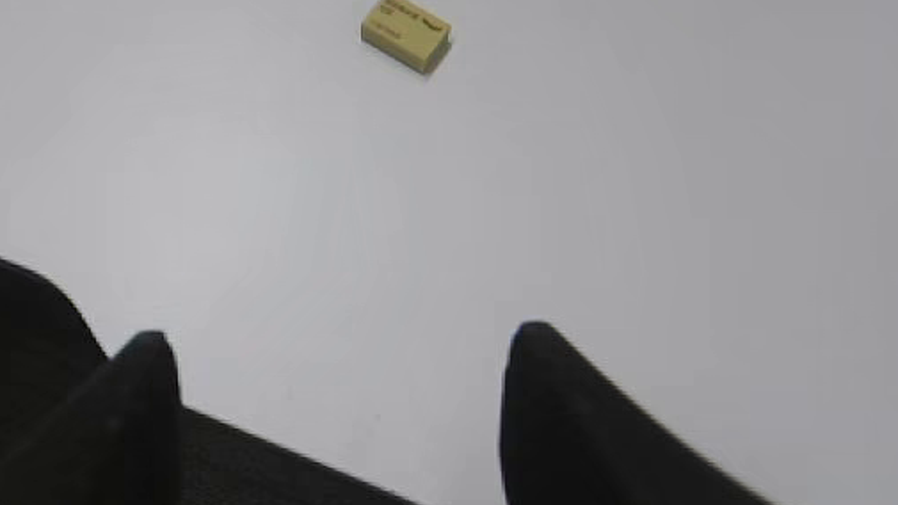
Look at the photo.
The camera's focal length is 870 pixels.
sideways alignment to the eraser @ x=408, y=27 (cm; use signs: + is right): 3.0
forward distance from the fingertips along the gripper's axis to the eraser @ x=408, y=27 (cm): 25.8
